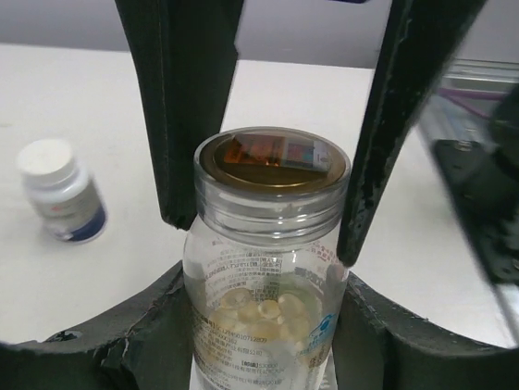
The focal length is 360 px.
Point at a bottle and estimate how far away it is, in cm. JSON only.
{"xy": [265, 277], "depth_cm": 9.3}
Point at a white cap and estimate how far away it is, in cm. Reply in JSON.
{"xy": [45, 162], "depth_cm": 26.7}
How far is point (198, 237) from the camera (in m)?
0.099
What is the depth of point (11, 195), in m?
0.350
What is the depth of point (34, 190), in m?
0.272
